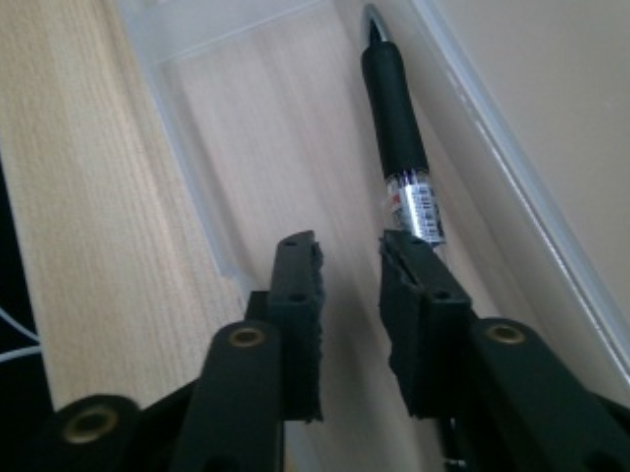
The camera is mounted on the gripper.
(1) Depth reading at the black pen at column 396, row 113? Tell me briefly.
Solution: Estimated at 11 cm.
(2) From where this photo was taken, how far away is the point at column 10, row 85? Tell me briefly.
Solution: Roughly 13 cm.
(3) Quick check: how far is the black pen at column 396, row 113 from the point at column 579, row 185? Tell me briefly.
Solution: Approximately 6 cm.
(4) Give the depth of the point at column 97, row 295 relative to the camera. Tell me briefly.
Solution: Estimated at 11 cm.
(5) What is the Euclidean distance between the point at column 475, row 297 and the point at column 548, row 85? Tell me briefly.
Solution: approx 7 cm
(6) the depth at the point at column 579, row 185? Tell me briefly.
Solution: That's 12 cm.
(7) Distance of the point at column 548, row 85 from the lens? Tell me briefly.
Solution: It's roughly 13 cm from the lens.
